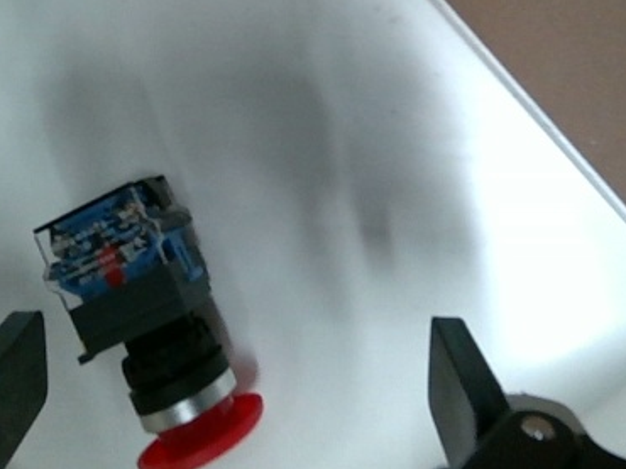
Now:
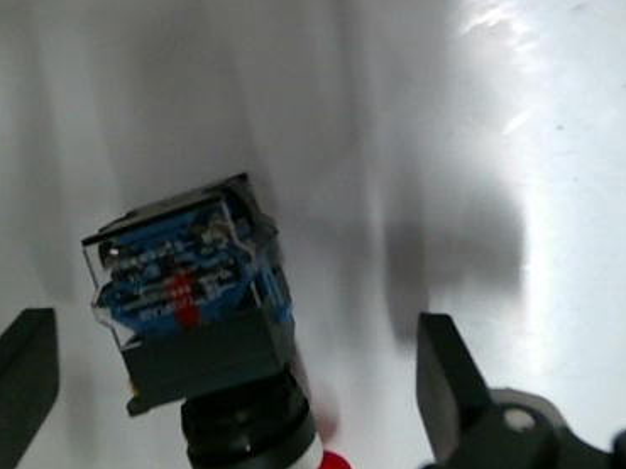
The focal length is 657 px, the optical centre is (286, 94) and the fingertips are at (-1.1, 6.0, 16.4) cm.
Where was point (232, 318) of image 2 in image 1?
[146, 274]
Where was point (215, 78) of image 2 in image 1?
[134, 106]
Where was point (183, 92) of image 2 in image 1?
[110, 118]
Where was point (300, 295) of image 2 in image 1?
[215, 268]
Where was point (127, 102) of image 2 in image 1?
[68, 128]
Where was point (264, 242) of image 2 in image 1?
[178, 225]
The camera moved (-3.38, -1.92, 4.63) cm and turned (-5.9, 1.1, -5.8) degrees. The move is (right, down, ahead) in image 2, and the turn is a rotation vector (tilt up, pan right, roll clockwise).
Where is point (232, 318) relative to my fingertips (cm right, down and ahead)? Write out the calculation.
Same point in image 1: (146, 274)
Lens distortion: small
Corrected for the turn = (146, 274) rotated by (5.9, -1.1, 5.8) degrees = (122, 188)
Disparity in y = 188 − 318 = -130 px
Pixels from centre = 188 − 94 = 94 px
Depth = (focal length × move down − pixels from centre × move ahead) / disparity = (657 × (-1.92) − 94 × 4.63) / (-130) = (-1261.44 − 435.22) / (-130) = -1696.66 / (-130) = 13.1 cm
Right of the camera = (x − centre x) × depth / focal length = (232 − 286) × 13.1 / 657 = -1.1 cm
Down from the camera = (y − centre y) × depth / focal length = (318 − 94) × 13.1 / 657 = 4.5 cm
From the fingertips = (right, down, depth) − fingertips = (-1.1, 4.5, 13.1) − (-1.1, 6.0, 16.4) = (0.0, -1.5, -3.3) cm
Would closing now pinch that exact spot? no
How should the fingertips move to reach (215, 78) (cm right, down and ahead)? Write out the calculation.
Same point in image 1: (134, 106)
Lens distortion: small
Corrected for the turn = (134, 106) rotated by (5.9, -1.1, 5.8) degrees = (123, 22)
Disparity in x = 123 − 215 = -92 px
Pixels from centre = 123 − 286 = -163 px
Depth = (focal length × move right − pixels from centre × move ahead) / disparity = (657 × (-3.38) − (-163) × 4.63) / (-92) = (-2220.66 − (-754.69)) / (-92) = -1465.97 / (-92) = 15.9 cm
Right of the camera = (x − centre x) × depth / focal length = (215 − 286) × 15.9 / 657 = -1.7 cm
Down from the camera = (y − centre y) × depth / focal length = (78 − 94) × 15.9 / 657 = -0.4 cm
From the fingertips = (right, down, depth) − fingertips = (-1.7, -0.4, 15.9) − (-1.1, 6.0, 16.4) = (-0.6, -6.4, -0.5) cm
Would closing now pinch that exact spot? no
